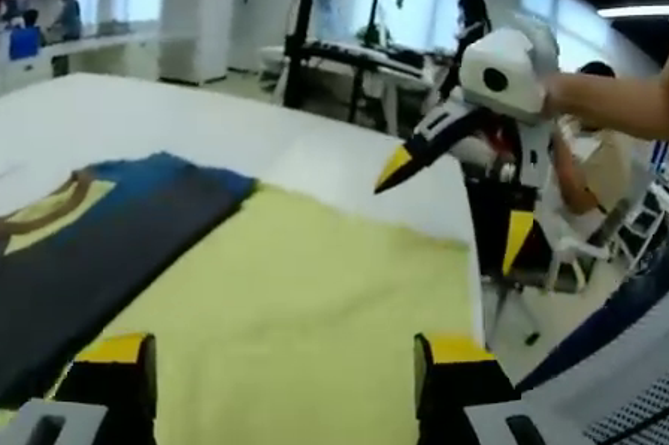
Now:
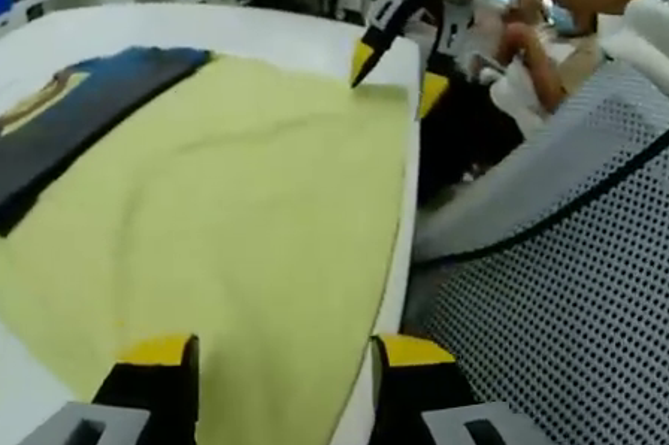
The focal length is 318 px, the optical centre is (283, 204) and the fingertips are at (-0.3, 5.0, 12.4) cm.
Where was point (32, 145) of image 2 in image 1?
[46, 289]
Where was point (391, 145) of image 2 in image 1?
[456, 316]
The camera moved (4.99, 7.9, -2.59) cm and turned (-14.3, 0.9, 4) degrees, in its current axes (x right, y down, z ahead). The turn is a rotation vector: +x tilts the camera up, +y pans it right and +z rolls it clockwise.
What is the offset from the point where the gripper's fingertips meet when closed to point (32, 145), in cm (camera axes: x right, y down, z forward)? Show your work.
In image 1: (46, 289)
Lens distortion: too large to triangulate
Depth ≈ 21.3 cm
Right of the camera ≈ -22.3 cm
Down from the camera ≈ -5.2 cm
From the fingertips = (right, down, depth) - fingertips = (-22.3, -5.2, 21.3) - (-0.3, 5.0, 12.4) = (-22.0, -10.2, 8.9) cm
If I closed now, would that point be between the fingertips? no
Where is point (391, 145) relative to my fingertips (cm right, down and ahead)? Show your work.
In image 1: (456, 316)
Lens distortion: too large to triangulate
Depth ≈ 25.4 cm
Right of the camera ≈ 9.2 cm
Down from the camera ≈ -5.0 cm
From the fingertips = (right, down, depth) - fingertips = (9.2, -5.0, 25.4) - (-0.3, 5.0, 12.4) = (9.5, -10.0, 13.0) cm
If I closed now, would that point be between the fingertips? no
